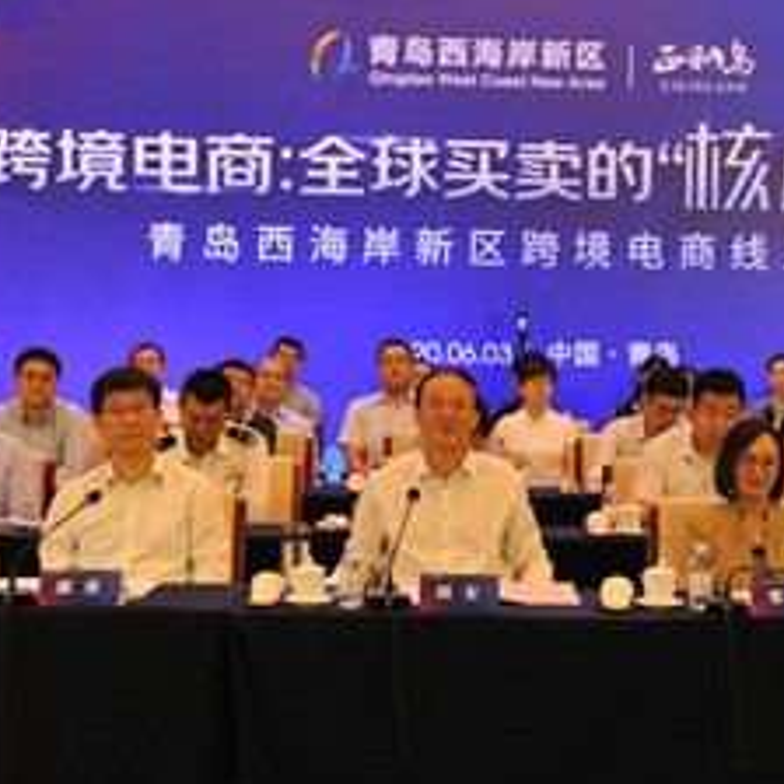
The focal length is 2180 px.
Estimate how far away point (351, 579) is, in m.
5.589
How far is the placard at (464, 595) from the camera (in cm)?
553.9
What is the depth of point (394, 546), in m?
5.645
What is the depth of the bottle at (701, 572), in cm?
561.2
